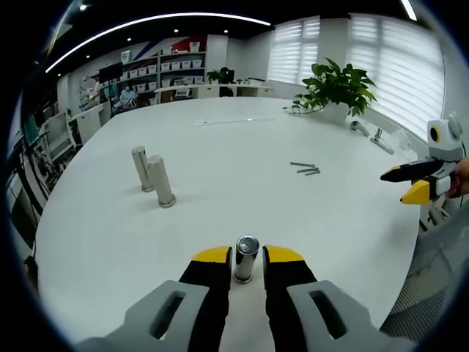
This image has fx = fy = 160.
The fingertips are 2.8 centimeters off the table.
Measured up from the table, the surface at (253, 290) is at 0.0 centimeters.
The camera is 14.4 centimeters above the table.
